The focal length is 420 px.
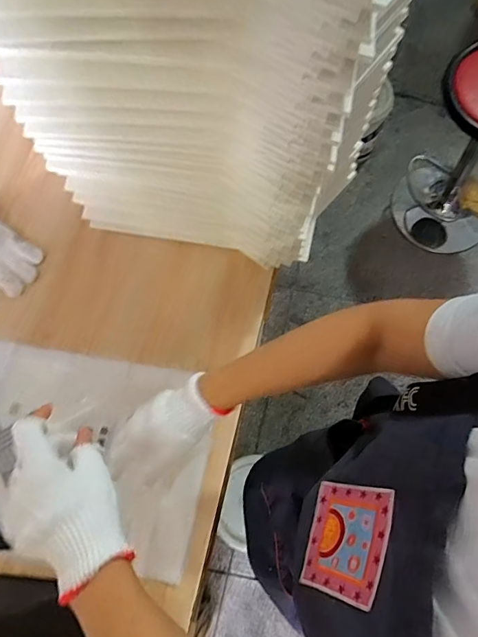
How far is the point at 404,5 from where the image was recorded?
21.08 inches

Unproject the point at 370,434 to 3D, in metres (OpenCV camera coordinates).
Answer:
(0.174, 0.154, 0.528)

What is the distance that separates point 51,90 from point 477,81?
119.5cm

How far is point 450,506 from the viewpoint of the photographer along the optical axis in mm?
238

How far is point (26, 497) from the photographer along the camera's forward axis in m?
0.355

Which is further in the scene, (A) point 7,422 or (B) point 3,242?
(B) point 3,242

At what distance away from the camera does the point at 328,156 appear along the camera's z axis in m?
0.499

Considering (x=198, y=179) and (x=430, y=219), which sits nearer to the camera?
(x=198, y=179)

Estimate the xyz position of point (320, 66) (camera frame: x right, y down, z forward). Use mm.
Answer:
(78, -229, 409)

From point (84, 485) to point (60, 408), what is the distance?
11.73 inches

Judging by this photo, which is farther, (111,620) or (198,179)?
(198,179)

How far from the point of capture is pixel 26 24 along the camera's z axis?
452mm

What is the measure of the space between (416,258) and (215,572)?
1.365 meters

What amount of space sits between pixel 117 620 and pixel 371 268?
153.3 centimetres

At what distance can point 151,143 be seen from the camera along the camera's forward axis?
1.807 feet

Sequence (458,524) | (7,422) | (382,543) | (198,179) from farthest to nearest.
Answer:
(7,422), (198,179), (382,543), (458,524)

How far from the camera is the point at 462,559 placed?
214mm

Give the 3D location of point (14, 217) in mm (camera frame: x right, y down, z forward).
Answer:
(-384, -169, 825)

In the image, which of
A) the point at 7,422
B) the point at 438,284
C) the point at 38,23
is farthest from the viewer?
the point at 438,284

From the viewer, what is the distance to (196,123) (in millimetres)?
504

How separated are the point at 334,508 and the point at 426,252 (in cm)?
157.5

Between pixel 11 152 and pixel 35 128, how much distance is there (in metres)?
0.337

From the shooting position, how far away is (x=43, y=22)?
447 millimetres
